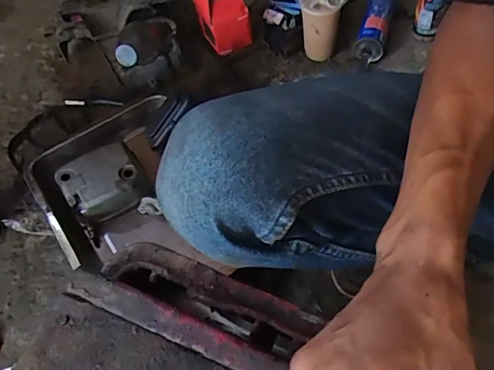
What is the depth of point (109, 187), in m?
0.63
